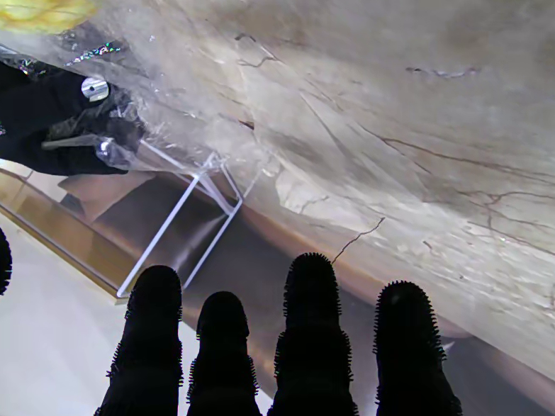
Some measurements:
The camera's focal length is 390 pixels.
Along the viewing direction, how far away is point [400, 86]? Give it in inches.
roughly 4.9 in
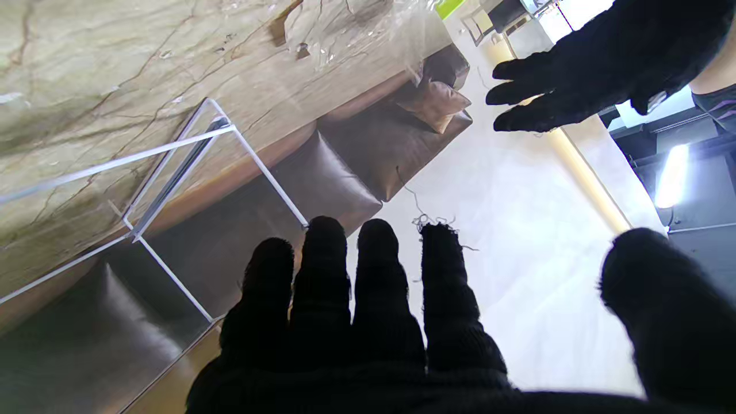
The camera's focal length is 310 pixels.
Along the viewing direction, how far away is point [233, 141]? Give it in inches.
roughly 14.4 in
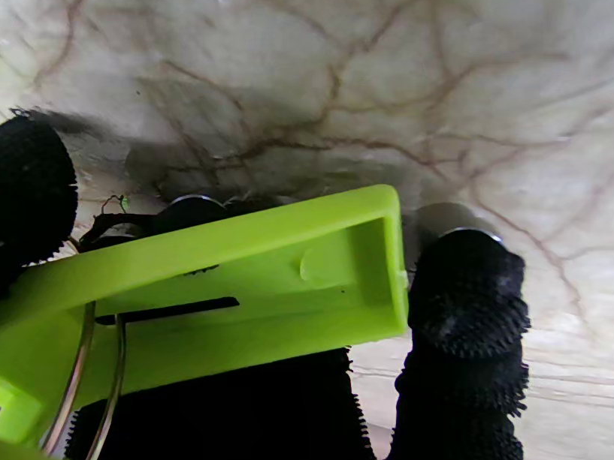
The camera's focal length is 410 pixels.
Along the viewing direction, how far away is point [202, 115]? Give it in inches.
roughly 2.5 in
